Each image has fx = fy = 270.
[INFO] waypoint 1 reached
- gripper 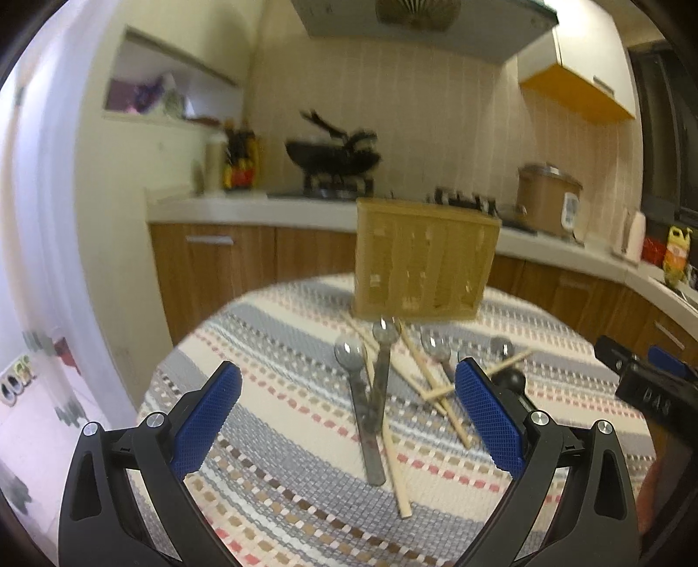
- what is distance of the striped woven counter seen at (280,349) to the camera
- 29.5 cm.
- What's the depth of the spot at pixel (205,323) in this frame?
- 32.8 cm.
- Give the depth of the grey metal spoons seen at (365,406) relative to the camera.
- 22.7 cm.
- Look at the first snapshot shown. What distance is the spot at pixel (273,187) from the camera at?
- 109.8 cm.
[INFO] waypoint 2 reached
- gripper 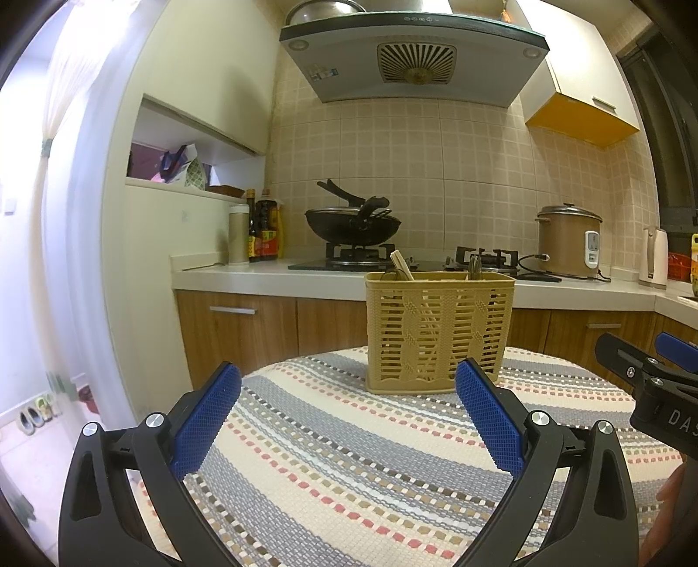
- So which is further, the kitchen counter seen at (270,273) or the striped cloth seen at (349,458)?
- The kitchen counter.
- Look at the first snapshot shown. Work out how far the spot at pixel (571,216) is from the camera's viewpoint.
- 68.8 cm.
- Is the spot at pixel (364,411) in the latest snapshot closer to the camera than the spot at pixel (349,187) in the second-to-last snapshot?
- Yep.
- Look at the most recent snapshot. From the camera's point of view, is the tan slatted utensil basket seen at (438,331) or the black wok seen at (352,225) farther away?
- The black wok.
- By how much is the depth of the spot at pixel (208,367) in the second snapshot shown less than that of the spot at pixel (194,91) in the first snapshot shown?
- 12.0 cm.
